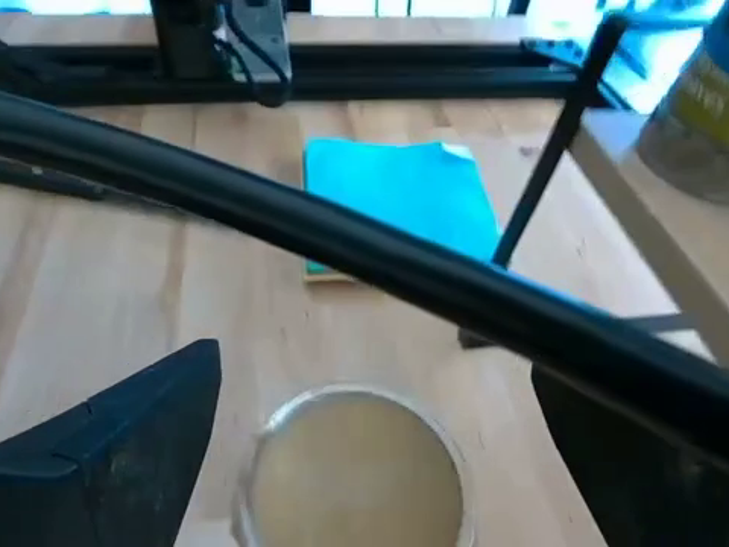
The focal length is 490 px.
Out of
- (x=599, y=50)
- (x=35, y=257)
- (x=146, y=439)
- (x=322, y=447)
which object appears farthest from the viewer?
(x=35, y=257)

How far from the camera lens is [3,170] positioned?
1.068ft

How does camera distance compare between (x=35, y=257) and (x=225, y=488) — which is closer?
(x=225, y=488)

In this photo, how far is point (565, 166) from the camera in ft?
1.345

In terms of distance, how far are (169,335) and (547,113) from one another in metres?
0.383

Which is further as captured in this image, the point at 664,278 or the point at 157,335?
the point at 157,335

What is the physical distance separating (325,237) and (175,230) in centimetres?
29.6

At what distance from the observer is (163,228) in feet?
1.046

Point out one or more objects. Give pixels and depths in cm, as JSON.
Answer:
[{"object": "tan-lidded jar", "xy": [351, 465], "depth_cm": 13.2}]

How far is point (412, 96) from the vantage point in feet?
1.483

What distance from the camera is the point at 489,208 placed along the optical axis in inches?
13.35

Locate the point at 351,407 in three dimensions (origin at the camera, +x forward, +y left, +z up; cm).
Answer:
(13.5, 0.4, -3.7)

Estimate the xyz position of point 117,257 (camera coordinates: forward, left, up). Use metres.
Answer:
(0.300, 0.156, 0.010)

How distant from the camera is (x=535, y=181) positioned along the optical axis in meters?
0.197

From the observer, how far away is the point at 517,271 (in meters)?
0.328

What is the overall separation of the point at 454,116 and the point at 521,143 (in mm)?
63

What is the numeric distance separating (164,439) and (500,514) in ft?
0.638

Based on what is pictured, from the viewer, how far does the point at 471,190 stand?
34.9 cm
